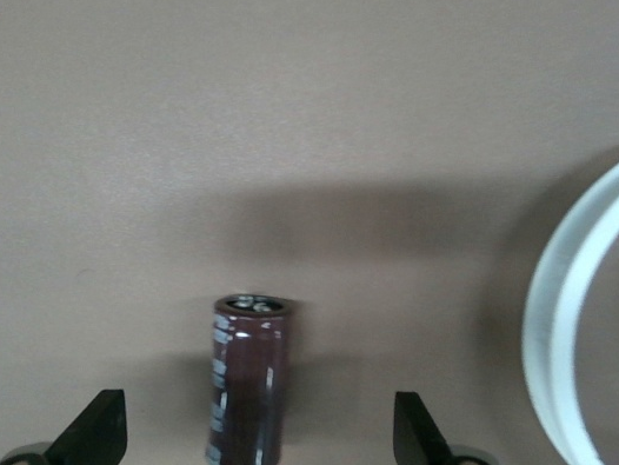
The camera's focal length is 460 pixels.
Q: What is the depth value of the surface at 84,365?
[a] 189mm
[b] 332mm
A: a
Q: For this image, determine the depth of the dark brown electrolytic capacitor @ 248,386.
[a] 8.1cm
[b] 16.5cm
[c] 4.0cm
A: b
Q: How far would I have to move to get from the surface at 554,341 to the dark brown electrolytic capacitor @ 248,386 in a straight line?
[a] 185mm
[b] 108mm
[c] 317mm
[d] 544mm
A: b
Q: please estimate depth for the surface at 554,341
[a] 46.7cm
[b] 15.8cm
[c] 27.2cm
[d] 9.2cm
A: b
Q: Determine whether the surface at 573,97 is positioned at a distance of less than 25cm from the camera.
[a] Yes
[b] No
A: a
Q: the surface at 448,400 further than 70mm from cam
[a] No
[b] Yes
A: b
